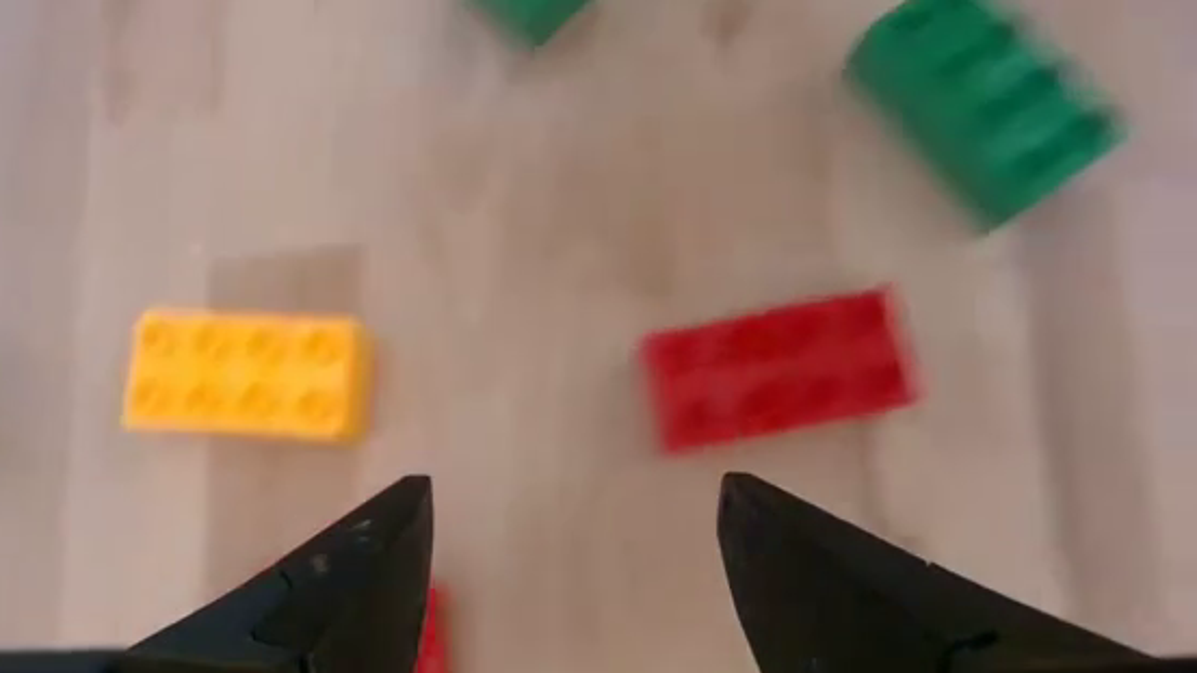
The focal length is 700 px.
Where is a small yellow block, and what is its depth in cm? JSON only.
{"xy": [252, 375], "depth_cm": 18.9}
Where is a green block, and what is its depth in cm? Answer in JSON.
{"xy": [1007, 122], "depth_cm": 17.5}
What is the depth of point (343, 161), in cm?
21.6
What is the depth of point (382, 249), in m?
0.210
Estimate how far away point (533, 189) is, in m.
0.207
